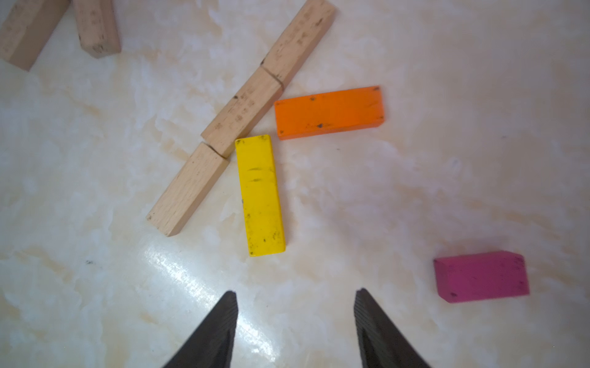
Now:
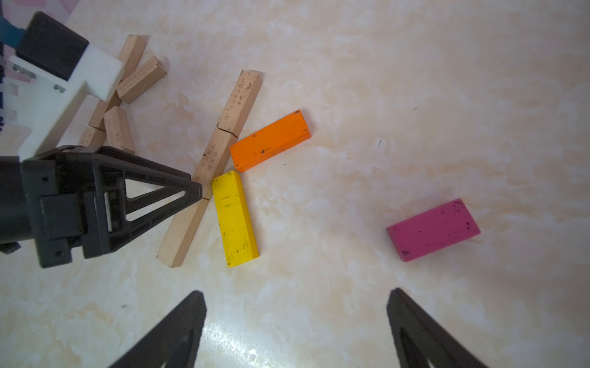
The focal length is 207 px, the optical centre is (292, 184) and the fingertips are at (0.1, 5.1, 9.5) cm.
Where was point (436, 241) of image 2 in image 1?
[485, 291]
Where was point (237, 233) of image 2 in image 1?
[266, 218]
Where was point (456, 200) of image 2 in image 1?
[516, 255]
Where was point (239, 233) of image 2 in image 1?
[268, 219]
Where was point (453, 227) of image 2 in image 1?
[506, 283]
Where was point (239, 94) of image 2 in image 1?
[302, 30]
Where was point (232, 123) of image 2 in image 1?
[284, 69]
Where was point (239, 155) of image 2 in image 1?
[287, 118]
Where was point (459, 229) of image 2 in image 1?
[511, 286]
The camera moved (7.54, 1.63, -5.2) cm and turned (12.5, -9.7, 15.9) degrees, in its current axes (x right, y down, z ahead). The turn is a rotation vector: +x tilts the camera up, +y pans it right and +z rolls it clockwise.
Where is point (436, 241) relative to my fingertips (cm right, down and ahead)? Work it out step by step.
Same point in image 1: (485, 291)
Lens distortion: small
Corrected for the turn = (485, 291) rotated by (-12.5, 9.7, -15.9) degrees = (642, 301)
Shift in x = 642 − 436 = 206 px
Pixels from centre = 642 − 292 = 350 px
Depth = (focal length × move right − pixels from centre × move ahead) ÷ shift = (207 × 7.54 − 350 × (-5.2)) ÷ 206 = (1560.78 − (-1820)) ÷ 206 = 3380.78 ÷ 206 = 16.4 cm
Right of the camera ≈ 11.5 cm
Down from the camera ≈ 4.3 cm
Offset = (right, down, depth) − fingertips = (11.5, 4.3, 16.4) − (0.1, 5.1, 9.5) = (11.4, -0.8, 6.9) cm
Between the fingers? no
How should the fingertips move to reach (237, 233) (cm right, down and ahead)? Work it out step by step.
Same point in image 1: (266, 218)
Lens distortion: small
Corrected for the turn = (266, 218) rotated by (-12.5, 9.7, -15.9) degrees = (318, 268)
Shift in x = 318 − 237 = 81 px
Pixels from centre = 318 − 292 = 26 px
Depth = (focal length × move right − pixels from centre × move ahead) ÷ shift = (207 × 7.54 − 26 × (-5.2)) ÷ 81 = (1560.78 − (-135.2)) ÷ 81 = 1695.98 ÷ 81 = 20.9 cm
Right of the camera ≈ -5.5 cm
Down from the camera ≈ 4.6 cm
Offset = (right, down, depth) − fingertips = (-5.5, 4.6, 20.9) − (0.1, 5.1, 9.5) = (-5.6, -0.5, 11.4) cm
Between the fingers? no
